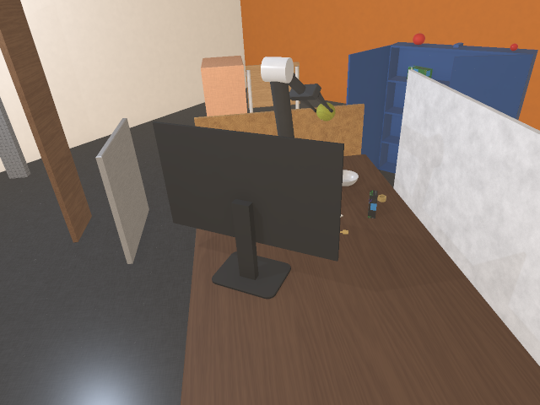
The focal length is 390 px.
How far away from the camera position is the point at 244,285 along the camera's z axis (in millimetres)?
1203

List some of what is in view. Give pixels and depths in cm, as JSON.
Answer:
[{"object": "monitor", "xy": [254, 197], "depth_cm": 109.4}, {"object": "box", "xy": [372, 204], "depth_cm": 147.8}]

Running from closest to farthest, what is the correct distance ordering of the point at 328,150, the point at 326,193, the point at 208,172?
the point at 328,150, the point at 326,193, the point at 208,172

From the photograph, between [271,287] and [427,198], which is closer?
[271,287]

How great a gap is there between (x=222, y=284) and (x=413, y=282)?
589mm

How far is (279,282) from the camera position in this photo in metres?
1.208

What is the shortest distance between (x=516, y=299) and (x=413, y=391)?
60.6 centimetres

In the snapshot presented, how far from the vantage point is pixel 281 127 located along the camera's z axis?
1.238 m

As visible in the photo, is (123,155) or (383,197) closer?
(383,197)

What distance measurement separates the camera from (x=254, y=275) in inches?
47.73

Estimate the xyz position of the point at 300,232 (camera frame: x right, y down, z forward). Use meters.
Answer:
(0.086, 0.083, 1.086)

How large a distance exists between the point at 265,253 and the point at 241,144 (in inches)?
18.37

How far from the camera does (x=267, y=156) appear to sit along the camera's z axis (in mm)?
1011

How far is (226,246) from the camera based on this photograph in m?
1.396

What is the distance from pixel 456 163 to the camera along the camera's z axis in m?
1.524

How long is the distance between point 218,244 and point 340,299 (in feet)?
1.620

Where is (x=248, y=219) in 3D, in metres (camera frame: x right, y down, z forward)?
(-0.061, 0.049, 1.109)

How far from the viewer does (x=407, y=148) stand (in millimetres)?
1948
